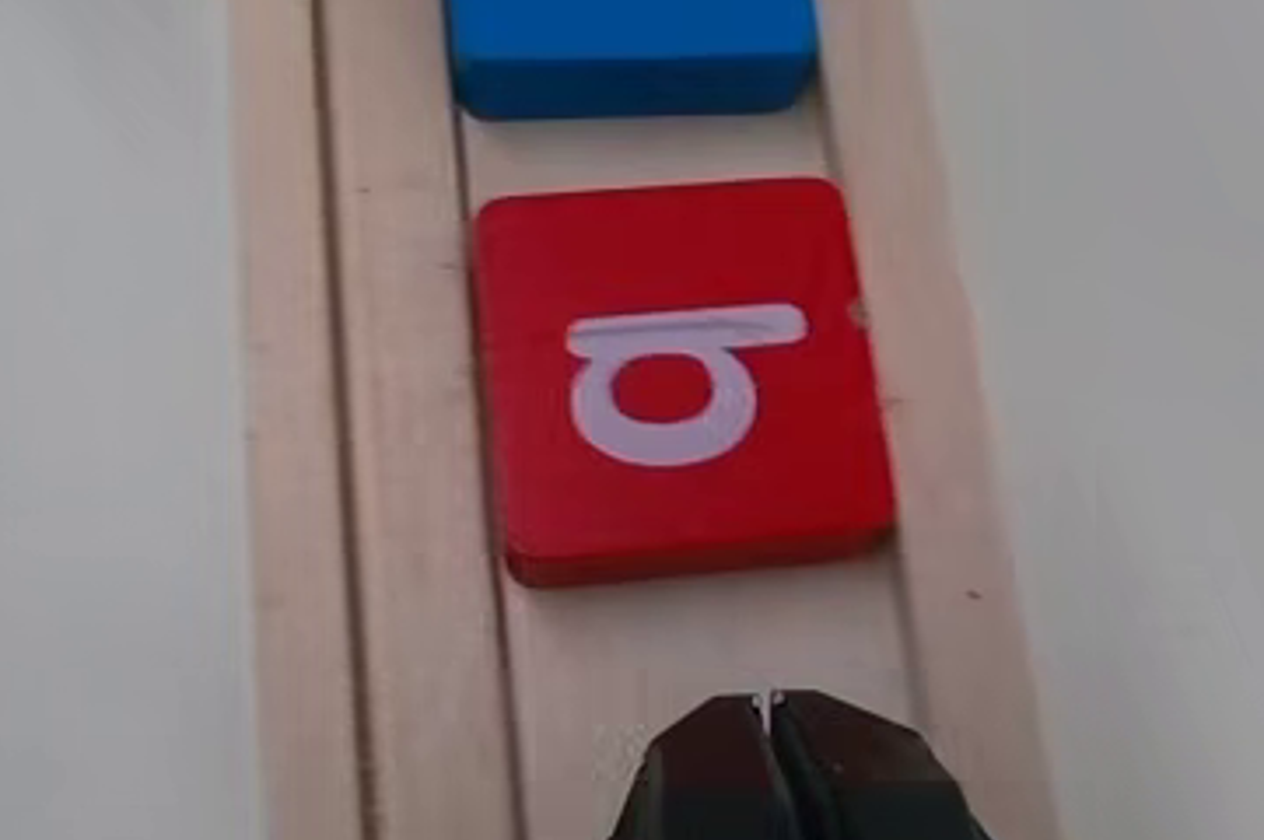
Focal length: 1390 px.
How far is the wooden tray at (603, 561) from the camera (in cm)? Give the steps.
Actual size ≈ 6.7 cm
Edge pixels: (256, 582), (1004, 538)
Size in the image = sqrt((1004 - 256)^2 + (582 - 538)^2) = 749 px
Distance = focal length * actual size / size in the image = 1390 * 6.7 / 749 = 12.4 cm
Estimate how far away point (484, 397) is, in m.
0.125
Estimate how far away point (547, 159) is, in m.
0.131
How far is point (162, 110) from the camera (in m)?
0.133
